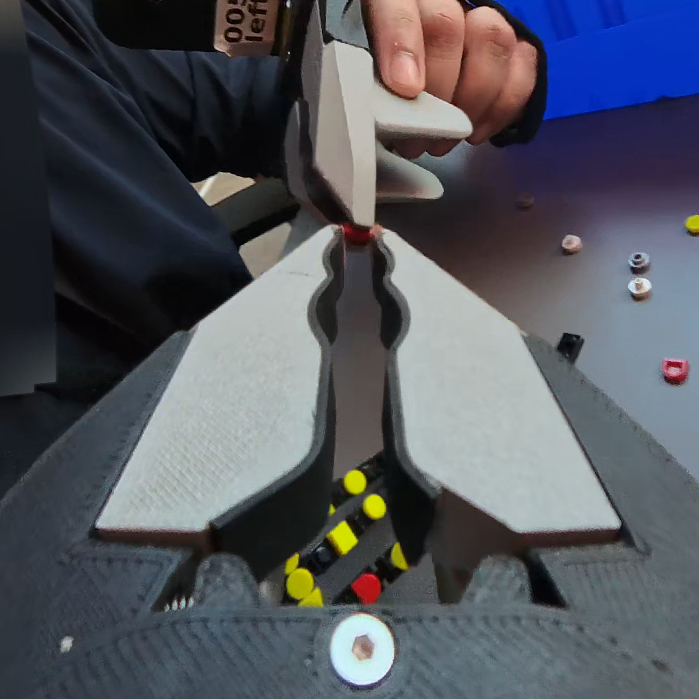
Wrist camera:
Question: Let me know the depth of the yellow round at (697, 224). Roughly is fine.
Answer: Around 8 inches.

Question: Report the depth value at the tan round at (571, 244). Roughly is fine.
Answer: Somewhere near 10 inches.

Question: Does point (147, 493) sit beyond the 4 inches mark from the camera?
Answer: No.

Question: Of point (485, 165) and point (336, 200), which has the smaller depth?
Answer: That's point (336, 200).

